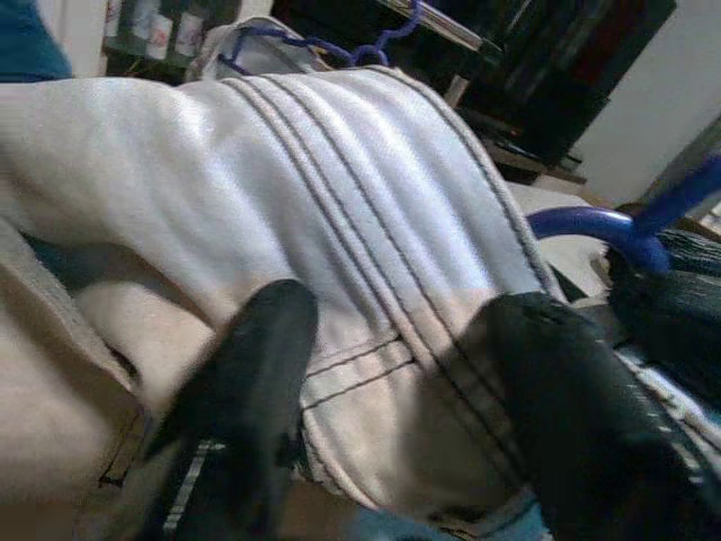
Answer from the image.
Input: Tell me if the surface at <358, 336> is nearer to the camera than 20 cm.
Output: Yes.
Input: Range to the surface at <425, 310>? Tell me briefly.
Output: Its depth is about 10.1 cm.
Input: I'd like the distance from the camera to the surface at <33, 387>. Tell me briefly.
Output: Looks like 10.3 cm.
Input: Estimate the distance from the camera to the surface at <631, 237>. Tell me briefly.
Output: That's 10.6 cm.
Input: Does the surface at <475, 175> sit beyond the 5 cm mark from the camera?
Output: Yes.
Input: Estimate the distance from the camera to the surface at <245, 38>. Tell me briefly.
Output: About 47.0 cm from the camera.
